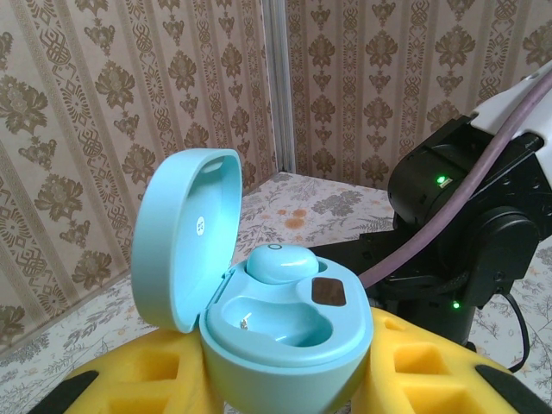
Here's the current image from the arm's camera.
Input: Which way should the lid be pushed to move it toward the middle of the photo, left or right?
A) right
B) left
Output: A)
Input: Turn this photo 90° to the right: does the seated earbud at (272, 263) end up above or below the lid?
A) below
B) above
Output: A)
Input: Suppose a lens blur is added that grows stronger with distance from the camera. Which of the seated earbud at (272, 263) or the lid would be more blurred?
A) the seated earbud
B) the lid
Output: A)
